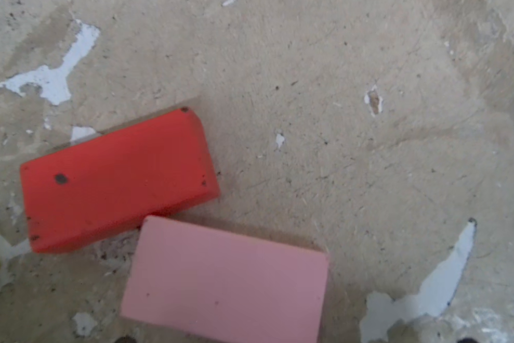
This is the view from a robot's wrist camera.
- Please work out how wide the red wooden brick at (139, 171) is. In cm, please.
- That'd be about 3.1 centimetres.
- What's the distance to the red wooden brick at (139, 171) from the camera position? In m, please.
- Looks like 0.116 metres.
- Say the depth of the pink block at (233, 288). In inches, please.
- 4.2 inches or so.
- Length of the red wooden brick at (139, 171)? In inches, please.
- 2.4 inches, roughly.
